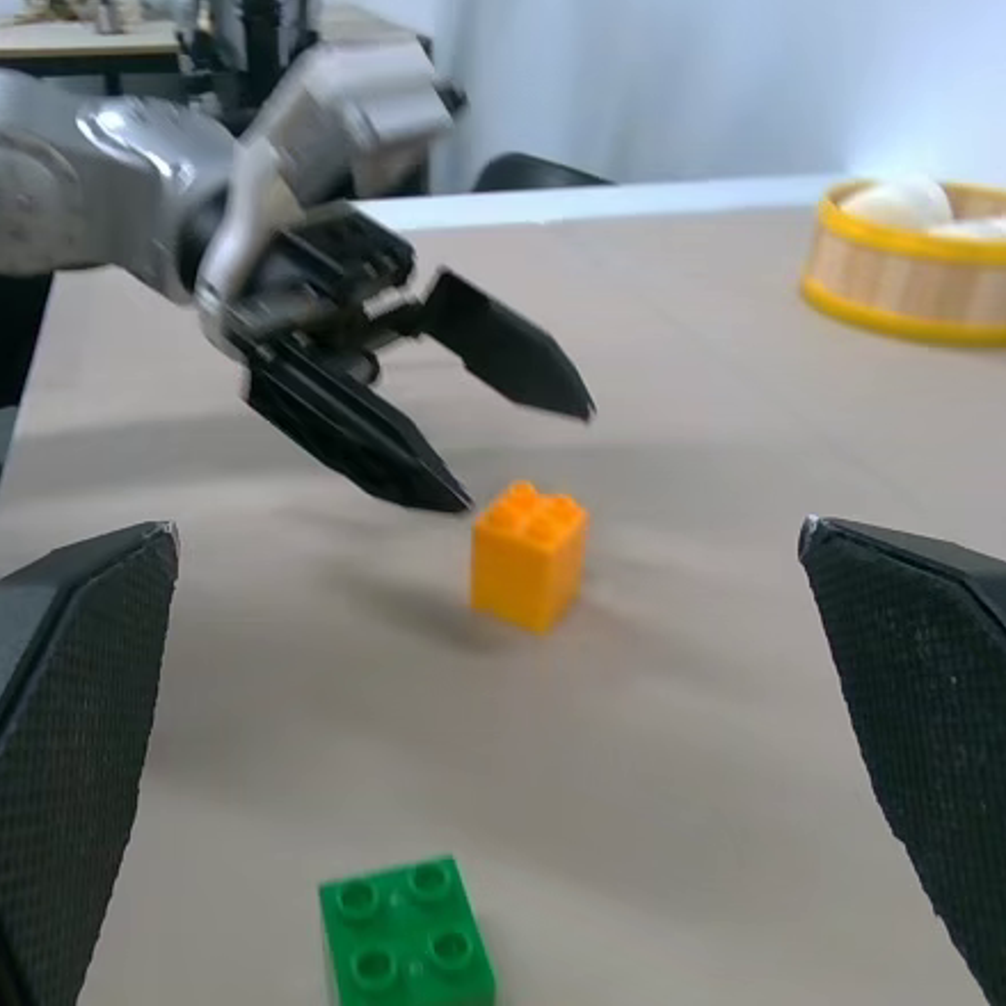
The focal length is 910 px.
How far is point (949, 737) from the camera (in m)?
0.075
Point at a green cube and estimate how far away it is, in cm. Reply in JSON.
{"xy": [403, 943], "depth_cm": 18.3}
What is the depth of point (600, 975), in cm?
20.8
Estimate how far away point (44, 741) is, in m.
0.067
